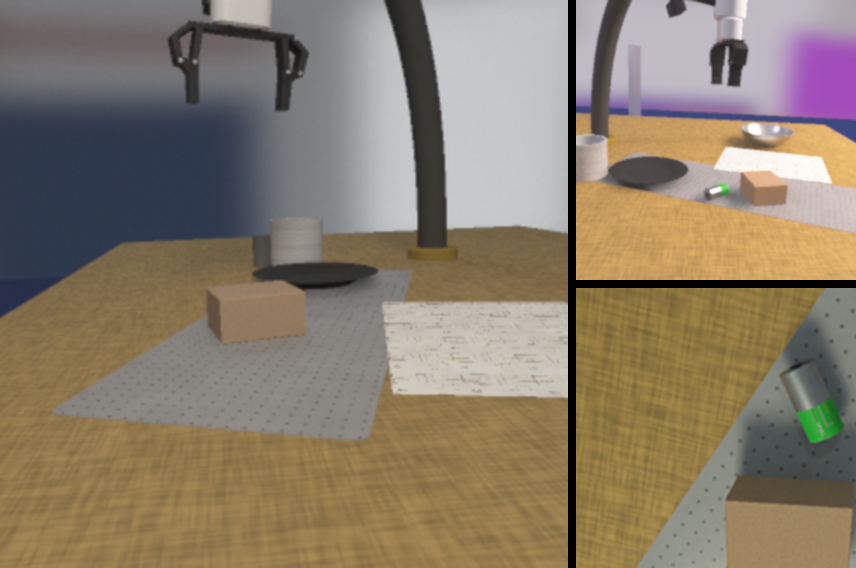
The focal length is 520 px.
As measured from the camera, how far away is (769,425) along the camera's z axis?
1.218 feet

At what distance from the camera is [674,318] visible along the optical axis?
36.6 cm

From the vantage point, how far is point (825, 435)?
0.336 metres

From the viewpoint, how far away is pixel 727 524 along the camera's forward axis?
35.3 cm

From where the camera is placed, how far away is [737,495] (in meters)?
0.353

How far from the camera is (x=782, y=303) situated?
34.5 cm

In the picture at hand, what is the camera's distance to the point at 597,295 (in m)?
0.375

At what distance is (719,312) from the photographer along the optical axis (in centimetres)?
35.7

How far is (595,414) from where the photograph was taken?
1.319 ft
